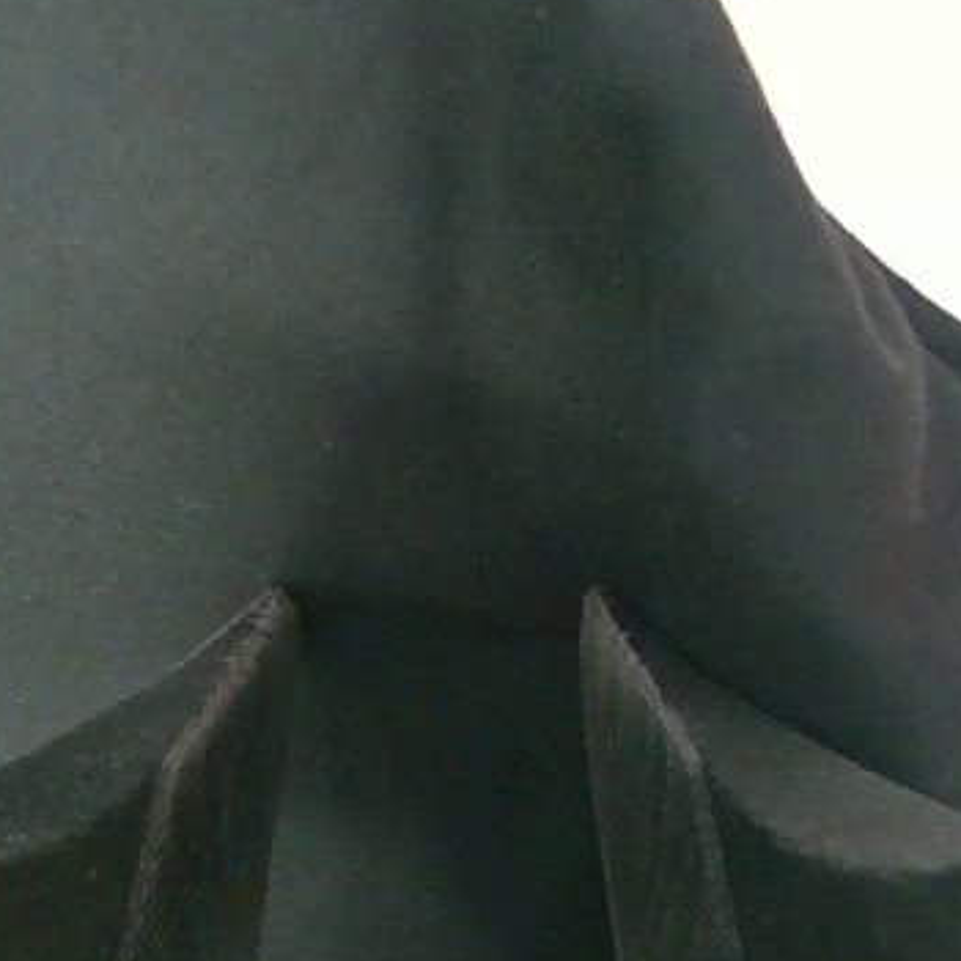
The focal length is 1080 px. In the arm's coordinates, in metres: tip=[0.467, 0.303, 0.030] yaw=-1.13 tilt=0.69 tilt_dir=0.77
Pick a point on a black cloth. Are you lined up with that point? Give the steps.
Black cloth: pixel (122, 218)
Spot straight below the gripper: (438, 614)
Error right in the image ≈ -0.045 m
Error up in the image ≈ 0.053 m
Image right, in the arm's axes = (cos(yaw), sin(yaw)) = (cos(-1.13), sin(-1.13)) = (0.427, -0.904)
Image up, in the arm's axes = (-sin(yaw), cos(yaw)) = (0.904, 0.427)
Move = error right · image right + error up · image up = -0.045 · (0.427, -0.904) + 0.053 · (0.904, 0.427) = (0.029, 0.063) m
Goal = tip + move = (0.467, 0.303) + (0.029, 0.063) = (0.496, 0.366) m
Distance to move = √(0.029² + 0.063²) = 0.069 m
Lined up (within 0.02 m)? 0.069 ≥ 0.02, so no
